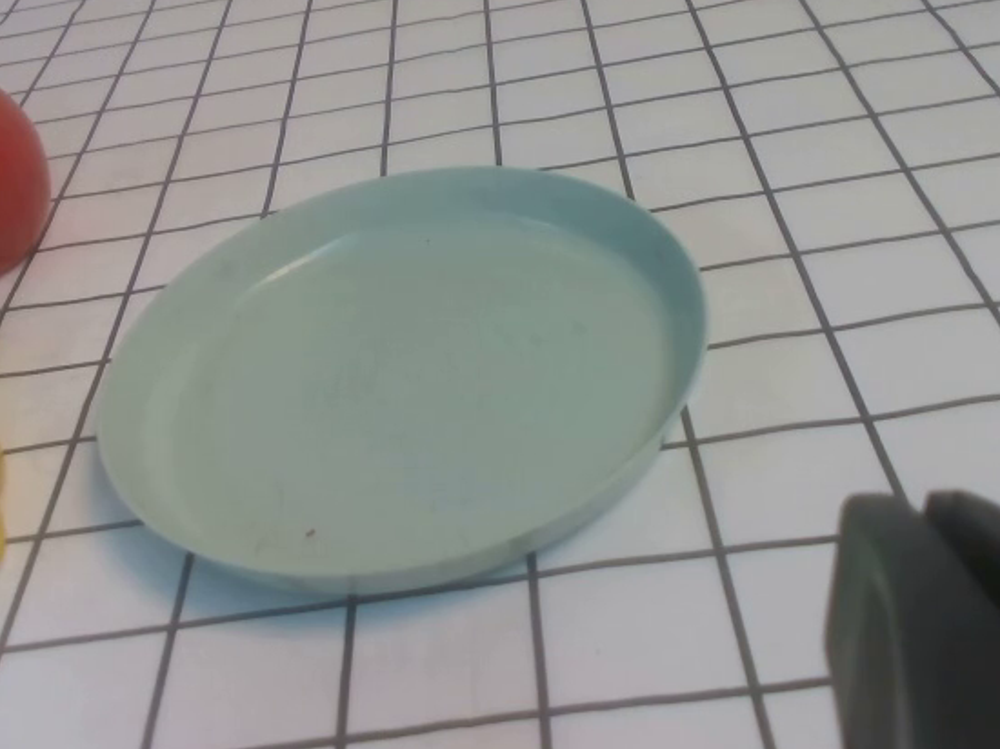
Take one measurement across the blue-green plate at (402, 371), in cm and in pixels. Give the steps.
Actual size ≈ 19.6 cm
Opposite edges: (100, 452), (706, 313)
Size in pixels = sqrt((706 - 100)^2 + (452 - 313)^2) = 622 px
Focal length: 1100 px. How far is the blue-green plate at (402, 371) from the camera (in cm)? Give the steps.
Depth = focal length * actual size / size in pixels = 1100 * 19.6 / 622 = 34.7 cm
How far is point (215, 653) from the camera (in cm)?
30.7
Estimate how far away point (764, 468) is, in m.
0.32
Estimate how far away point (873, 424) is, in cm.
32.9
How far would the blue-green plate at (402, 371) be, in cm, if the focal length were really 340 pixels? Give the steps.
Depth = focal length * actual size / size in pixels = 340 * 19.6 / 622 = 10.7 cm
